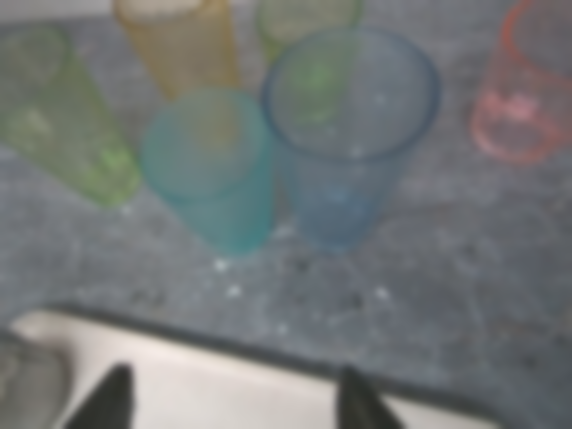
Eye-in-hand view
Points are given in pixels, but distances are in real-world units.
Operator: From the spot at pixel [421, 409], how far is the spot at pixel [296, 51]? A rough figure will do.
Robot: Approximately 211 mm.
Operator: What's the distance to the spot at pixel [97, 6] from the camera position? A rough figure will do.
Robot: It's roughly 460 mm from the lens.
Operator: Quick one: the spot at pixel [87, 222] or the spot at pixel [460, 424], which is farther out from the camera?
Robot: I'd go with the spot at pixel [87, 222].
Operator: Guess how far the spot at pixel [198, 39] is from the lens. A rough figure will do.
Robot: Roughly 221 mm.
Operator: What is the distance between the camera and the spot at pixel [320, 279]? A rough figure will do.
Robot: Roughly 274 mm from the viewpoint.
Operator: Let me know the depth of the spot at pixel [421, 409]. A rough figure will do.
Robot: 228 mm from the camera.
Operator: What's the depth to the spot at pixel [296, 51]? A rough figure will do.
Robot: The spot at pixel [296, 51] sits about 183 mm away.
